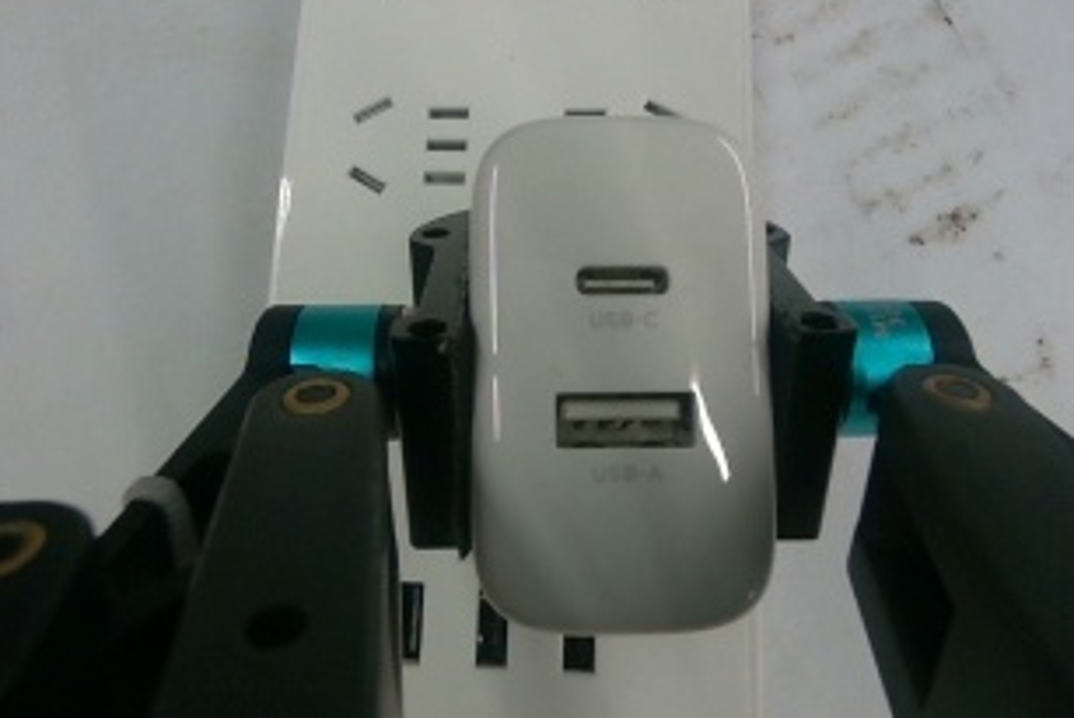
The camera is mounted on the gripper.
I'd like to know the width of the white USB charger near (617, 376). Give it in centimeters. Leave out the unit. 3.4
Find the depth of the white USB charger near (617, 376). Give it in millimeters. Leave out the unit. 88
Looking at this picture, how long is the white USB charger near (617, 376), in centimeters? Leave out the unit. 6.0
